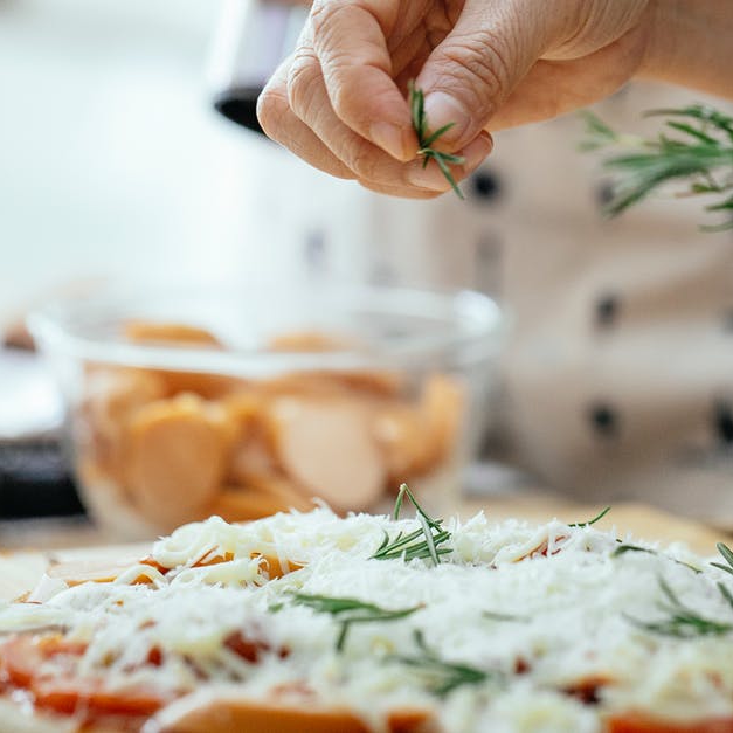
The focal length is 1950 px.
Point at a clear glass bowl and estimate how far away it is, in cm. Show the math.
Pixel: (267, 400)
Opposite edges: (69, 409), (486, 388)
Apparent span = sqrt((486 - 69)**2 + (409 - 388)**2) = 418 px
Actual span ~ 15.5 cm
Distance from the camera = focal length * actual span / apparent span = 1950 * 15.5 / 418 = 72.3 cm
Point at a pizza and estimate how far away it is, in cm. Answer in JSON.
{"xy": [465, 634], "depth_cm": 48.0}
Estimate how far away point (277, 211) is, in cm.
101.1
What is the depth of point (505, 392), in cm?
93.8
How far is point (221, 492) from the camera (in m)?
0.698
